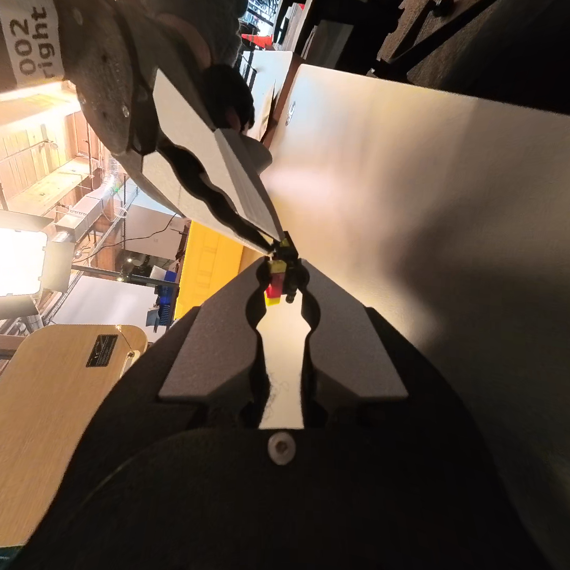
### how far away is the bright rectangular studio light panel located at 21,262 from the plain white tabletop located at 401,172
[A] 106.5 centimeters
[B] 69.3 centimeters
A

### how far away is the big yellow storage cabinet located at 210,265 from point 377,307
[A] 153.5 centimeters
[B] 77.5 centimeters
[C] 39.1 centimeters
C

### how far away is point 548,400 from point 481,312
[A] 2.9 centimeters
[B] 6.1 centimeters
A

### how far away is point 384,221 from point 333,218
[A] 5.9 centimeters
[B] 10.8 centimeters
A

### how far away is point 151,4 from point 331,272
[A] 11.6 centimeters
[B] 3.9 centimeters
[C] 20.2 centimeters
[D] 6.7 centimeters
C

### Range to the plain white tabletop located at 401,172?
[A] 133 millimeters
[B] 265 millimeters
A

